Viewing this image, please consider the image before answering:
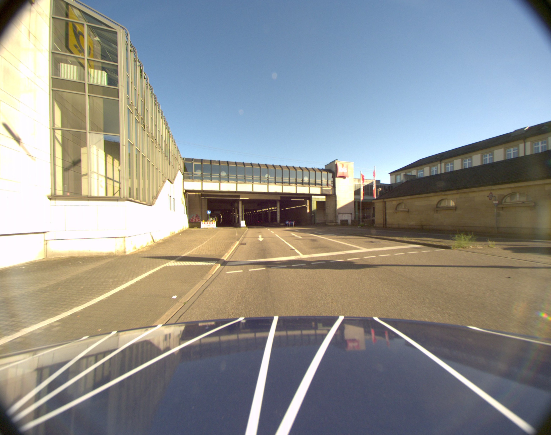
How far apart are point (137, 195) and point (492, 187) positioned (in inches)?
936

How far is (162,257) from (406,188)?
25.1 m

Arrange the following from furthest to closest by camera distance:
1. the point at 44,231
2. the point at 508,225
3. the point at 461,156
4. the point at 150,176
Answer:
the point at 461,156 → the point at 508,225 → the point at 150,176 → the point at 44,231

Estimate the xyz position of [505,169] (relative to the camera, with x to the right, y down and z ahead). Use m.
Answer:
(17.74, -3.88, 14.98)

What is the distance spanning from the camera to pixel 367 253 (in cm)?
841

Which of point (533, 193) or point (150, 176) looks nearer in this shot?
point (150, 176)

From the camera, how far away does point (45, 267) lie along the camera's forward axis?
6.52m

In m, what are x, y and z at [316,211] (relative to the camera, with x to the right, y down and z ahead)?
(8.40, -1.74, 41.12)

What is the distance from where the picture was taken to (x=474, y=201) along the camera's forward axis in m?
15.8

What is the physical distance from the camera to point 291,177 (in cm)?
3375

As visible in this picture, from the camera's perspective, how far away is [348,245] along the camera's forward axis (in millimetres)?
10676

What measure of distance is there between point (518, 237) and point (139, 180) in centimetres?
2300

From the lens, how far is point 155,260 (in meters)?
7.72

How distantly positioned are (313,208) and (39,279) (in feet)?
127

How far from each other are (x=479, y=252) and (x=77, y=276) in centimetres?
1384

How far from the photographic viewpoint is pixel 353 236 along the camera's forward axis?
15286 millimetres

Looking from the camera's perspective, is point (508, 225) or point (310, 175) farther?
point (310, 175)

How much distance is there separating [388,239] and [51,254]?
1621cm

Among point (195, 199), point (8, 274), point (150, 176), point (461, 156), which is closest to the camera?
point (8, 274)

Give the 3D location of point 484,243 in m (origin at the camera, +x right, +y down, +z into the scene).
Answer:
(11.17, 1.30, 10.39)

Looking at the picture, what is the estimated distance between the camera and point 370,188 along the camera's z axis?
45677mm

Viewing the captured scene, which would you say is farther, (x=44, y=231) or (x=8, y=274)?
(x=44, y=231)

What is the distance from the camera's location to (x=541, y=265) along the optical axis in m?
5.53
